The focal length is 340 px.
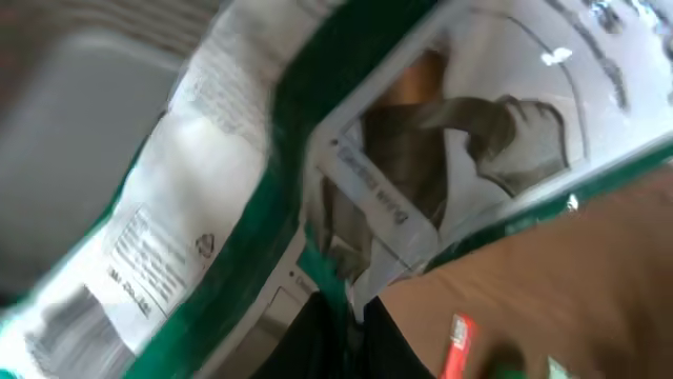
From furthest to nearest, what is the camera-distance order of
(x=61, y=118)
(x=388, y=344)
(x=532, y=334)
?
(x=532, y=334)
(x=61, y=118)
(x=388, y=344)

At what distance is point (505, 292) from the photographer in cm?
49.6

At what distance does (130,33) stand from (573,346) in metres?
0.734

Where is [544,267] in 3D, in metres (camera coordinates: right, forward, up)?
(0.314, 0.518, -0.119)

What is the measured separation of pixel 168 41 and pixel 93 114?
120 millimetres

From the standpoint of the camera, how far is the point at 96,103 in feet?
1.261

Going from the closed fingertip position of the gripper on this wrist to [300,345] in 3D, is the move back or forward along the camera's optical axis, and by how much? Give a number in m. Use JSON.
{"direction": "back", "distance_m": 0.031}

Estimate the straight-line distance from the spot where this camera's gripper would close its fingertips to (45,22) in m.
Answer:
0.434

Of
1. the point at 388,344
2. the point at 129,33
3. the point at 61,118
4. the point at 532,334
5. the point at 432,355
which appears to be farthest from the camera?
the point at 532,334

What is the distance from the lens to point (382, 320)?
0.246ft

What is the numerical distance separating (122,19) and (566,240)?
0.686 m

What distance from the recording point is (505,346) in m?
0.479

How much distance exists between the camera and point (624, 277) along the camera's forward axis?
1.796 ft

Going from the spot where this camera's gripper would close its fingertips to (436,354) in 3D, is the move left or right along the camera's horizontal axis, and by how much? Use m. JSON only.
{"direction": "right", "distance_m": 0.132}

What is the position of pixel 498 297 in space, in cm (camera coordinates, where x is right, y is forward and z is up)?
(23.1, 49.2, -15.5)

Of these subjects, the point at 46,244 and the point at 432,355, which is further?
the point at 432,355

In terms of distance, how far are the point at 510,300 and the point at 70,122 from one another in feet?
1.994

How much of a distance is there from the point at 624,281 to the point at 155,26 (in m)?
0.769

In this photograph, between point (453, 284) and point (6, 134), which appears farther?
point (453, 284)

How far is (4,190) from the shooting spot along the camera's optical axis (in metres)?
0.349

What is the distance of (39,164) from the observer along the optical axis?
1.182 feet

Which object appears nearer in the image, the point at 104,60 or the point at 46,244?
the point at 46,244

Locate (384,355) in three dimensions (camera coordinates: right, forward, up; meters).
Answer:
(0.008, 0.061, -0.030)

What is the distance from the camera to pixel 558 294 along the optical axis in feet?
1.687

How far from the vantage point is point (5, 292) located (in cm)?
33.2

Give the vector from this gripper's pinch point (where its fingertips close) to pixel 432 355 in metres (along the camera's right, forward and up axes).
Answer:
(0.126, 0.358, -0.187)

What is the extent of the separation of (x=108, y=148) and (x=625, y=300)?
0.764m
